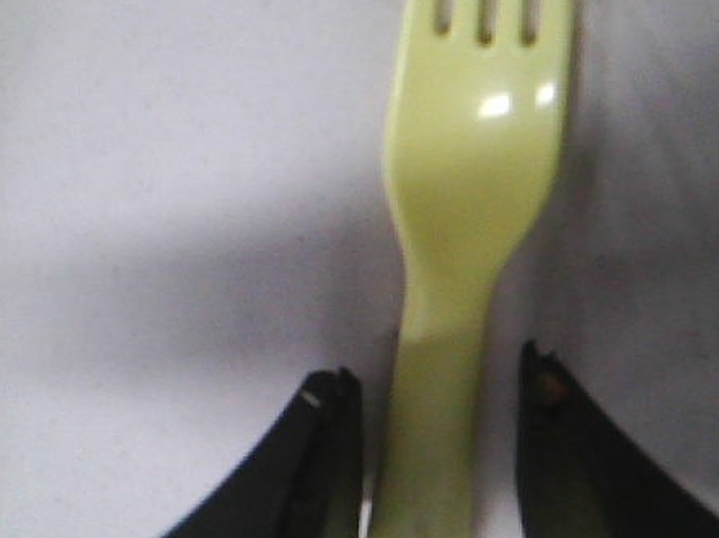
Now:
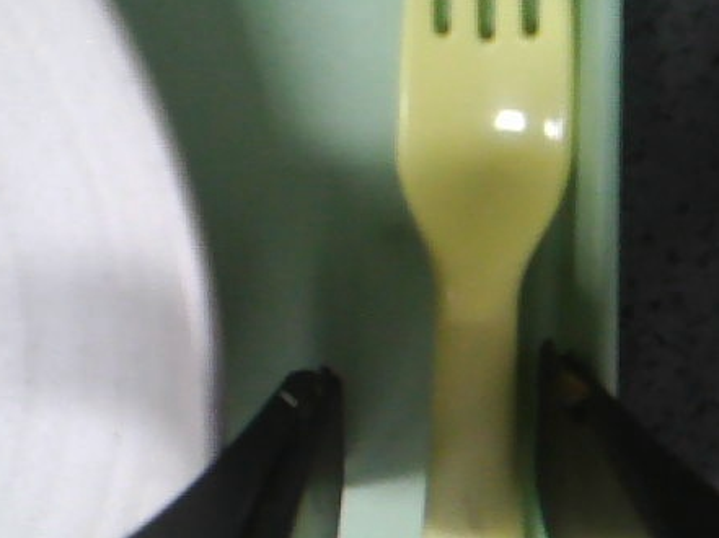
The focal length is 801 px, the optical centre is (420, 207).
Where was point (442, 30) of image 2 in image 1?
moved
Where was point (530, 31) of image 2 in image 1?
moved
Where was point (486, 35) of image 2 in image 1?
moved
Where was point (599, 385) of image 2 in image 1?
on the gripper
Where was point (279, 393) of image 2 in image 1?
on the gripper
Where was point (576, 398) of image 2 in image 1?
on the gripper
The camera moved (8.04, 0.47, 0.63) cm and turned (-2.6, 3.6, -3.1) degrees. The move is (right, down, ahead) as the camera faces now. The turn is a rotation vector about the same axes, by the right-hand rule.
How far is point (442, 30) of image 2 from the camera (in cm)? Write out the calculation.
Match in image 1: it moved, so can't triangulate
Depth ~ 11.0 cm
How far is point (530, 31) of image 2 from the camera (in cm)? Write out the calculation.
Match in image 1: it moved, so can't triangulate
Depth ~ 10.8 cm
